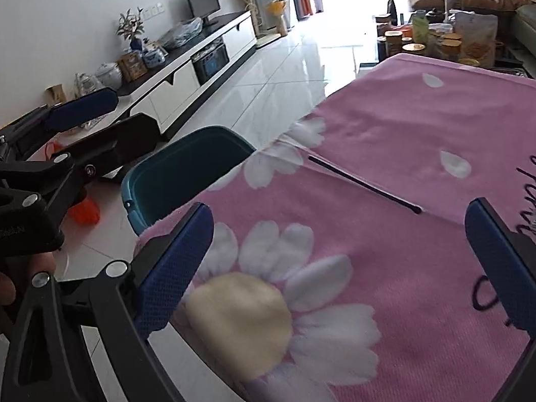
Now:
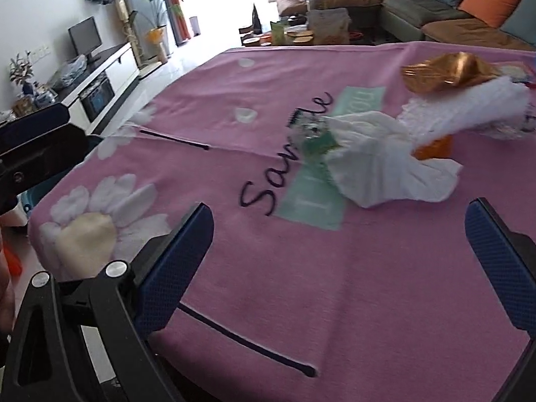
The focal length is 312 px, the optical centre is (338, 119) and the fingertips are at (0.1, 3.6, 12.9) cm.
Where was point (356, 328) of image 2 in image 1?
out of view
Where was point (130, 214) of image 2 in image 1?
[315, 296]
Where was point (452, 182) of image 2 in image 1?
out of view
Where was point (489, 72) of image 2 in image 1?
out of view
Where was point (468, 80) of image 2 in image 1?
out of view
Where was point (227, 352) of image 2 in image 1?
out of view
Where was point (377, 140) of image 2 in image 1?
out of view
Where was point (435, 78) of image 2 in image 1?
out of view
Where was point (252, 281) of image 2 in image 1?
out of view
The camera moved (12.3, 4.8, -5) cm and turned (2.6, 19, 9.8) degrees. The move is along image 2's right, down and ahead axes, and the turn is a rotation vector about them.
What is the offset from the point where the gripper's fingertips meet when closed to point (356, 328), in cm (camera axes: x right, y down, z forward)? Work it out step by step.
Match in image 1: out of view, so can't triangulate
Depth ≈ 13.6 cm
Right of the camera ≈ 0.9 cm
Down from the camera ≈ 10.9 cm
Offset = (right, down, depth) - fingertips = (0.9, 10.9, 13.6) - (0.1, 3.6, 12.9) = (0.8, 7.3, 0.7) cm
Between the fingers? no
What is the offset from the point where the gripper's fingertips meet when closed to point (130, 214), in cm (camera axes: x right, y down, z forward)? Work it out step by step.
Match in image 1: (315, 296)
Lens distortion: noticeable, but triangulation still works here
Without the rotation = (315, 296) rotated by (-2.6, -19, -9.8) degrees = (239, 339)
Shift in y = 339 - 214 = 125 px
Pixels from centre = 339 - 119 = 220 px
Depth = (focal length * move down - pixels from centre * move ahead) / shift = (312 * 4.8 - 220 * (-5)) / 125 = (1497.6 - (-1100)) / 125 = 2597.6 / 125 = 20.8 cm
Right of the camera ≈ -17.2 cm
Down from the camera ≈ 7.9 cm
Offset = (right, down, depth) - fingertips = (-17.2, 7.9, 20.8) - (0.1, 3.6, 12.9) = (-17.3, 4.3, 7.9) cm
Between the fingers? no
